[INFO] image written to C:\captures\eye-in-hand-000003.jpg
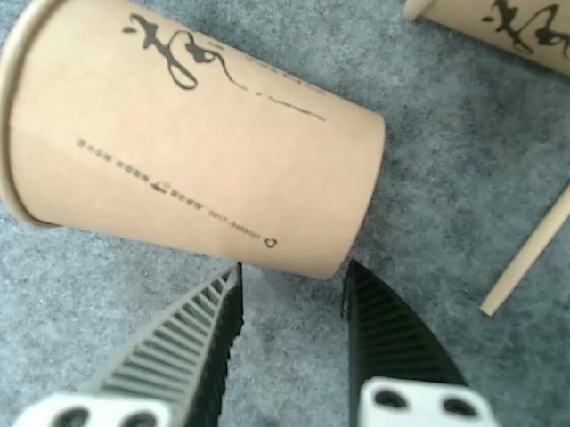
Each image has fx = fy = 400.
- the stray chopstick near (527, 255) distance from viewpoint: 5.7 inches
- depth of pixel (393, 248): 5.9 inches
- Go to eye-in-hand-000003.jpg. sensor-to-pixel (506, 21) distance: 4.3 inches
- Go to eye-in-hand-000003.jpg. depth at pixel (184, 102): 3.6 inches
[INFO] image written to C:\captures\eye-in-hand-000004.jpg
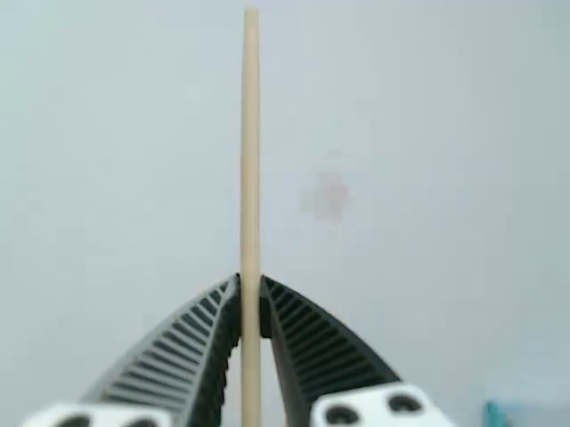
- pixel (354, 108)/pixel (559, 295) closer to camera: pixel (354, 108)
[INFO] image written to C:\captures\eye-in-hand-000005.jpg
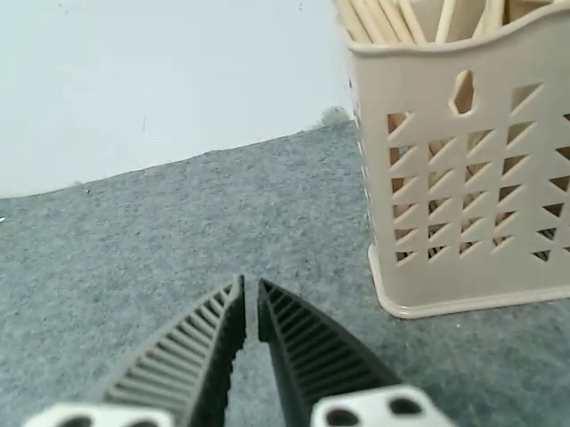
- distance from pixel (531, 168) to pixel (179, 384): 6.9 inches
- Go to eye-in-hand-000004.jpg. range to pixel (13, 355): 16.2 inches
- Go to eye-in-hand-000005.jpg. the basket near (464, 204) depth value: 7.9 inches
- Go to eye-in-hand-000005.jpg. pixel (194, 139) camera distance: 18.3 inches
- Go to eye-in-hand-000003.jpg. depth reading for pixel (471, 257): 5.8 inches
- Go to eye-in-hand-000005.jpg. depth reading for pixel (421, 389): 8.4 inches
